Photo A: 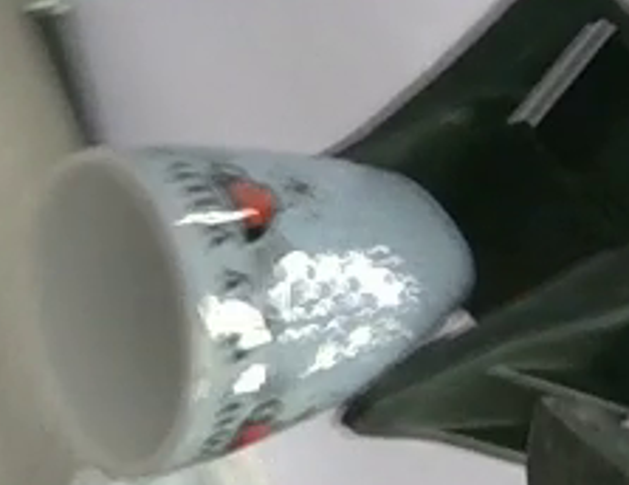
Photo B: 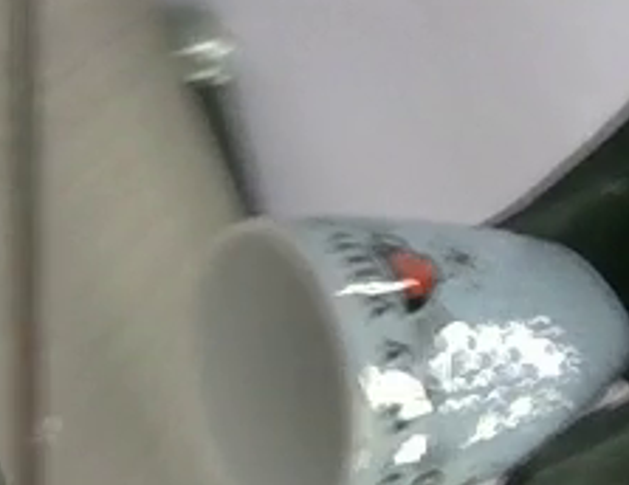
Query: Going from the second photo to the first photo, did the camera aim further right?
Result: yes
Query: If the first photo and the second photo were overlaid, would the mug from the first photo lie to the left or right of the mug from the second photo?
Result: left
